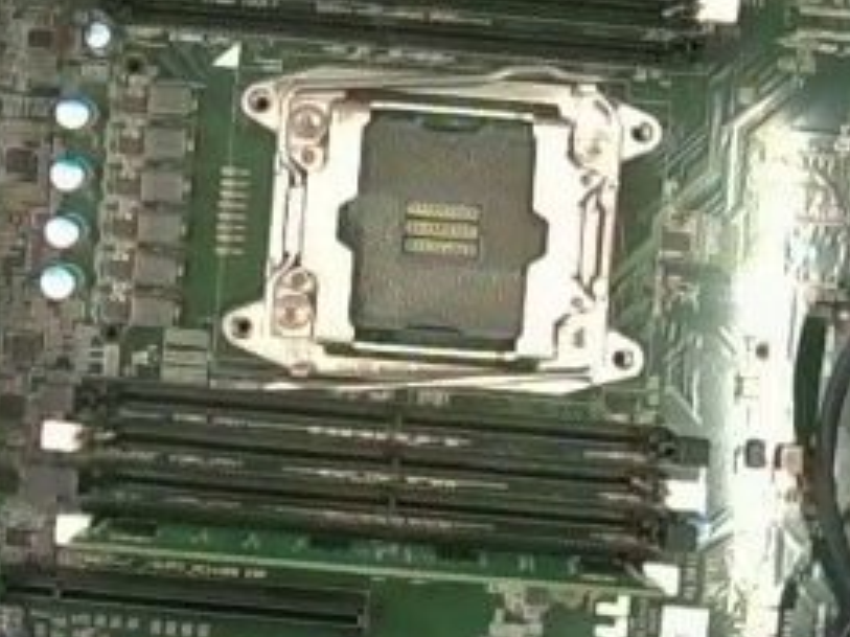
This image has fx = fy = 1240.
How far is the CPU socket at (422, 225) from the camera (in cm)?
30.2
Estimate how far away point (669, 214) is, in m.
0.305
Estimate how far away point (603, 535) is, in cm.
30.1
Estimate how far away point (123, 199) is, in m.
0.307
